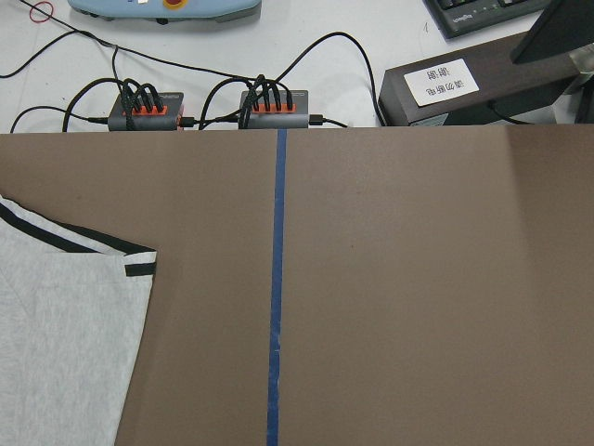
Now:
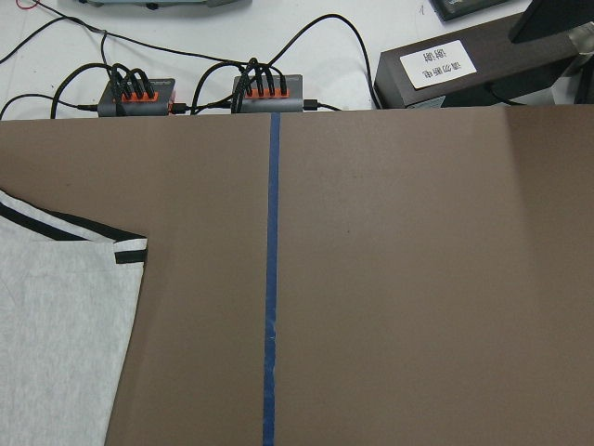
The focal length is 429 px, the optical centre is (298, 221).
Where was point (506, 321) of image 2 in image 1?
[506, 336]
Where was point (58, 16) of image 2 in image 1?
[70, 29]
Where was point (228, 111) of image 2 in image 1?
[235, 125]
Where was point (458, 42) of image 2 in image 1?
[461, 60]
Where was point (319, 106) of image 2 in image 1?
[324, 121]
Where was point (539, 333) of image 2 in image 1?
[539, 348]
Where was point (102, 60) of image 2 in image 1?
[113, 74]
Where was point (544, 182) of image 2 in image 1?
[544, 200]
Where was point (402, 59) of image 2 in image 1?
[406, 76]
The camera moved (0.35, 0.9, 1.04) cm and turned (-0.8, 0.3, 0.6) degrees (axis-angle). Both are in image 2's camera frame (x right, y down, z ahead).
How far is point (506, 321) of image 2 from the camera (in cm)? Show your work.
Match in image 1: (506, 336)
Lens distortion: small
Corrected for the turn = (506, 336) rotated by (0.8, -0.3, -0.6) degrees = (504, 327)
Parallax in y = 327 - 321 = 6 px, too small to triangulate
Depth by eye ~ 39.3 cm
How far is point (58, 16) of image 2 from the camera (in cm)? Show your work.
Match in image 1: (70, 29)
Lens distortion: small
Corrected for the turn = (70, 29) rotated by (0.8, -0.3, -0.6) degrees = (64, 24)
Parallax in y = 24 - 16 = 8 px, too small to triangulate
Depth by eye ~ 64.9 cm
